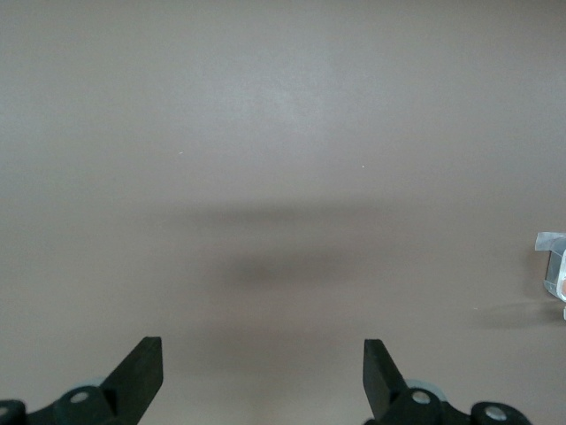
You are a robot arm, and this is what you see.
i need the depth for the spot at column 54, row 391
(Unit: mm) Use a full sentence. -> The distance between the lens and the spot at column 54, row 391 is 588 mm.
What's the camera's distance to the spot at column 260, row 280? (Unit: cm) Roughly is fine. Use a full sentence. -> The distance from the camera to the spot at column 260, row 280 is 56 cm.
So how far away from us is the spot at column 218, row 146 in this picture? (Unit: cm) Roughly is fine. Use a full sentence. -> From the viewpoint of this photo, the spot at column 218, row 146 is 51 cm away.
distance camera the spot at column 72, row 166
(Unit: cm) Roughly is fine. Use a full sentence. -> From the viewpoint of this photo, the spot at column 72, row 166 is 52 cm away.
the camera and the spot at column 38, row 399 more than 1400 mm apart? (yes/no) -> no
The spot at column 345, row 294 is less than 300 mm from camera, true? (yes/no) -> no
